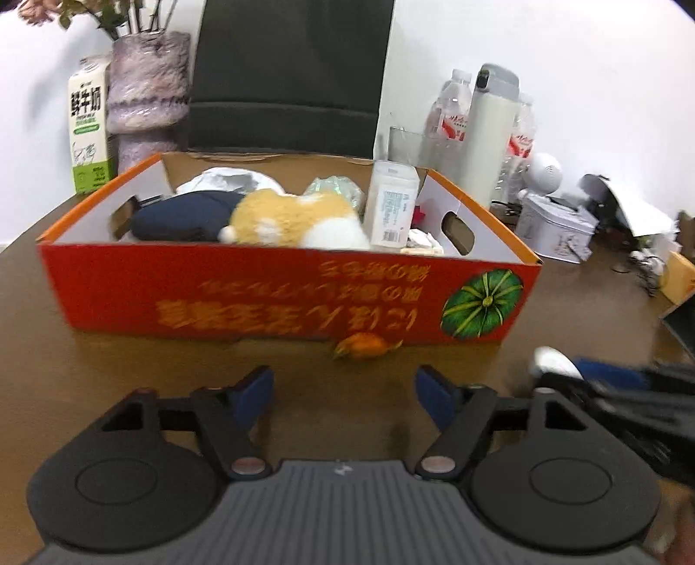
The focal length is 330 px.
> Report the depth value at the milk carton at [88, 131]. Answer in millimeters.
The milk carton at [88, 131] sits about 334 millimeters away.
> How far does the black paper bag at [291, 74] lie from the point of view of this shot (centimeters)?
About 33.8 centimeters.
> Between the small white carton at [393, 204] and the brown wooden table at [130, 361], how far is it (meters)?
They're about 0.229 meters apart.
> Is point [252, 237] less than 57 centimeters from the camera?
yes
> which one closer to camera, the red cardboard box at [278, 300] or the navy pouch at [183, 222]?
That would be the red cardboard box.
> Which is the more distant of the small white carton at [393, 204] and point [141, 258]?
The small white carton at [393, 204].
